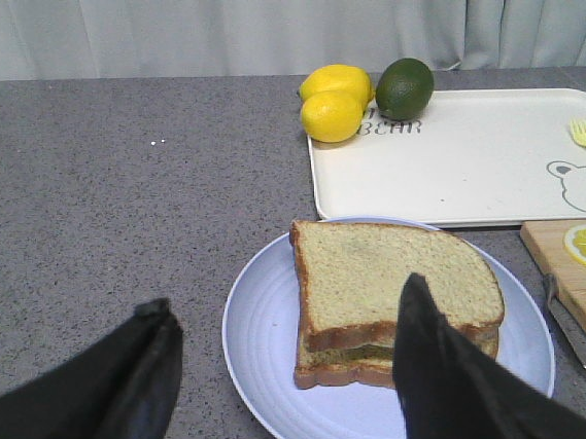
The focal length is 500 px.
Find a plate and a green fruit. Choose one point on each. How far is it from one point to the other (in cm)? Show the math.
Plate: pixel (346, 429), depth: about 31.9 cm
Green fruit: pixel (406, 84), depth: about 59.1 cm
Offset in the image plane: about 30.7 cm
Depth offset = 59.1 - 31.9 = 27.2 cm
Total distance = sqrt(offset in the image plane^2 + depth offset^2) = sqrt(30.7^2 + 27.2^2) = 41.0 cm
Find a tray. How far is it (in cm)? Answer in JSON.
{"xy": [488, 158], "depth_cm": 56.3}
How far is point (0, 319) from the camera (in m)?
0.391
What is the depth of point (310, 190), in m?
0.521
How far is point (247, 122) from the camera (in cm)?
63.0
